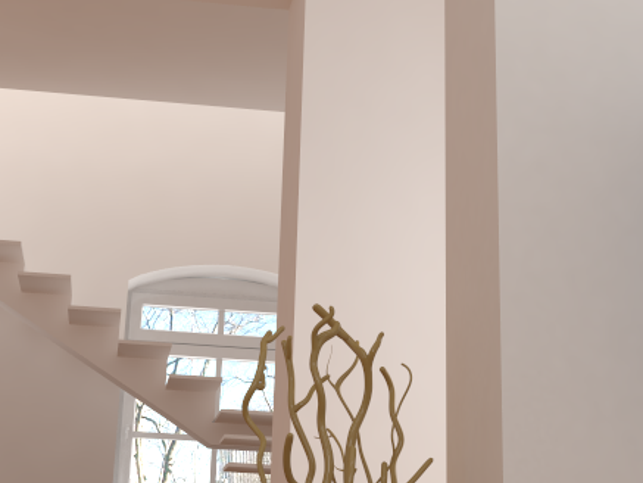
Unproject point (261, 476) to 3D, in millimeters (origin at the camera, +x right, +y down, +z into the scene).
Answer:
(-96, 368, 2081)

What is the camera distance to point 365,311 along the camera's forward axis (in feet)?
15.4

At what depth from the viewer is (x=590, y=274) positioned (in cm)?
221

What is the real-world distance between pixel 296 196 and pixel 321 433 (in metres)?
2.67

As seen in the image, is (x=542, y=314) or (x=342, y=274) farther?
(x=342, y=274)

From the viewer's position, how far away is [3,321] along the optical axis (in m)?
8.37

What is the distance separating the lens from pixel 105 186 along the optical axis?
8716 millimetres

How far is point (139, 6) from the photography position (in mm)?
6397

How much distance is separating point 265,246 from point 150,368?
1394mm

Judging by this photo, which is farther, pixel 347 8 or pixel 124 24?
pixel 124 24

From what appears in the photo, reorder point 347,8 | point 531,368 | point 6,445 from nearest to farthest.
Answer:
point 531,368 < point 347,8 < point 6,445

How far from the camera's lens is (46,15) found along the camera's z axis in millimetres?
6524

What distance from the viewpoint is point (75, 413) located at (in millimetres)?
8302

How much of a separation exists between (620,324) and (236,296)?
6.92m

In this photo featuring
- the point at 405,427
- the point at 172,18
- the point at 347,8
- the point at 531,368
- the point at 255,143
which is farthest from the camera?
the point at 255,143

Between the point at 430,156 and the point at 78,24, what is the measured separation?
2537mm

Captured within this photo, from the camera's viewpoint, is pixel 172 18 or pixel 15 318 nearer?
pixel 172 18

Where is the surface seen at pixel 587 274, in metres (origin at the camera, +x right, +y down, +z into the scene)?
(0.44, 0.05, 2.21)

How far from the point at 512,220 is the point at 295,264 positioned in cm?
254

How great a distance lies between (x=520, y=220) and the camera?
7.25 ft

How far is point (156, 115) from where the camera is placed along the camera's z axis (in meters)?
8.90

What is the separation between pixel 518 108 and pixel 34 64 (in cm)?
530

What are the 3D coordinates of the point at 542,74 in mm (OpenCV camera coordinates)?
(386, -293, 2291)
